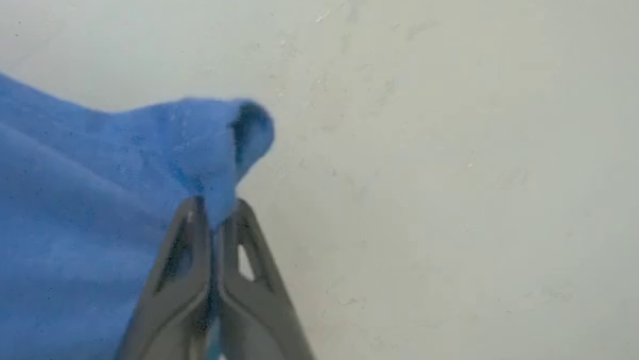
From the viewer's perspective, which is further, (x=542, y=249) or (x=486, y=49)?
(x=542, y=249)

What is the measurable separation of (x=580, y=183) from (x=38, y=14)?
0.288 meters

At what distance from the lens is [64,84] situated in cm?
21.2

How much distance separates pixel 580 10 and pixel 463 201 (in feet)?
0.355

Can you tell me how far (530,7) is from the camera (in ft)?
0.814

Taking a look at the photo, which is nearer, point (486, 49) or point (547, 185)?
point (486, 49)

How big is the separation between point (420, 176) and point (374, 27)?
8.8 cm

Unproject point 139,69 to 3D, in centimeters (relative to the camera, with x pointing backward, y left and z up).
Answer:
(-21.8, 7.8, 4.8)

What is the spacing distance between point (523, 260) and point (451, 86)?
134 mm

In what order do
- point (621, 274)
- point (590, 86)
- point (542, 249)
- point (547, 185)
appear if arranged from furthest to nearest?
point (621, 274) > point (542, 249) > point (547, 185) > point (590, 86)

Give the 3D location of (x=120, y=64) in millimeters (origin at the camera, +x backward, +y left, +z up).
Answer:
(-214, 86, 50)

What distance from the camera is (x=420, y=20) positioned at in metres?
0.238

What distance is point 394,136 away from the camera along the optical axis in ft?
0.883

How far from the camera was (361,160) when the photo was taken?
273mm

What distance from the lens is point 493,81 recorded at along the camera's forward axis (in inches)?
10.41

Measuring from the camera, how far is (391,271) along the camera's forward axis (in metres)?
0.323

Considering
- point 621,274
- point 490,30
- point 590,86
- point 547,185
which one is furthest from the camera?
point 621,274

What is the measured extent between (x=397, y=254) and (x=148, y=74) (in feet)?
0.575

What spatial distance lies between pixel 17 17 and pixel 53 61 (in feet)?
0.075

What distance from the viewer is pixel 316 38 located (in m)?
0.231

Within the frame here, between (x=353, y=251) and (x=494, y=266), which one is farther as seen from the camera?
(x=494, y=266)

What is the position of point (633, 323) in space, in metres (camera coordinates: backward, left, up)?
(-0.398, -0.207, -0.095)

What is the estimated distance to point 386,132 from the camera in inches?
10.49
